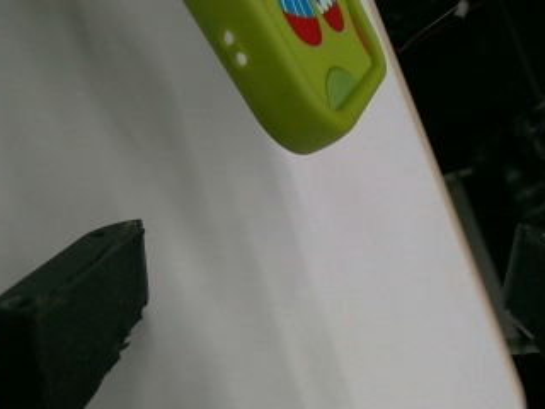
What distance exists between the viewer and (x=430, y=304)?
11.89 inches

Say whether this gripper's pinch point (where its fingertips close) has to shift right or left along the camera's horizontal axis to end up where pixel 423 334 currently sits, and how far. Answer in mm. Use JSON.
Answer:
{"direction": "right", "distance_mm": 101}

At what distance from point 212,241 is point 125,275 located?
77 mm

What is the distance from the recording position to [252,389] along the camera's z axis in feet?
0.491

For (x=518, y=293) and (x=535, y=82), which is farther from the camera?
(x=535, y=82)

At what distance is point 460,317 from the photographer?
0.345 m

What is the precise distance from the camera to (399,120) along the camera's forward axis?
37.7 cm

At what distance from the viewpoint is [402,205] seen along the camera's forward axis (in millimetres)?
318

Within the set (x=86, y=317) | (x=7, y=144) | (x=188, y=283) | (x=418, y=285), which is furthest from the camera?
(x=418, y=285)

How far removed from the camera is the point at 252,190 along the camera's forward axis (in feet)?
0.603

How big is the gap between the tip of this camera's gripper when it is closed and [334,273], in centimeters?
11.1

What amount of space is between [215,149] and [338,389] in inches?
5.32

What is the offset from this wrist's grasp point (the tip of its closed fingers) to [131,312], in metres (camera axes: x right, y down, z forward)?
(-0.045, 0.018, -0.028)

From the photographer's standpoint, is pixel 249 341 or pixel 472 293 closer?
pixel 249 341

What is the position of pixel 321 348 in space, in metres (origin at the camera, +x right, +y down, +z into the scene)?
(0.025, 0.073, 0.187)

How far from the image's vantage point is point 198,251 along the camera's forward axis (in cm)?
15.0

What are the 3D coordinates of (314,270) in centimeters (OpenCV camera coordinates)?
(2.3, 3.6, 20.1)

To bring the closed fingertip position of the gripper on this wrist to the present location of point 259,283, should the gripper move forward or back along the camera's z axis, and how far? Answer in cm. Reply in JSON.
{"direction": "forward", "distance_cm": 5.7}

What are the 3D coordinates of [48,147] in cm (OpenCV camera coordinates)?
(-7.1, -1.8, 12.0)

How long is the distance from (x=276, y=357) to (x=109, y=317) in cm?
10.6

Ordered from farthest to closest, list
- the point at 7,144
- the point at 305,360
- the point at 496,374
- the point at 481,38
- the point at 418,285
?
the point at 481,38
the point at 496,374
the point at 418,285
the point at 305,360
the point at 7,144

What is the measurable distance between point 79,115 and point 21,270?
5.5cm

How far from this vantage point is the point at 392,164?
0.329 m

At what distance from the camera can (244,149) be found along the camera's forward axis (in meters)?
0.187

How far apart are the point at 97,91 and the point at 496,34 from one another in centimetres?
126.9

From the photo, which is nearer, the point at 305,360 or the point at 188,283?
the point at 188,283
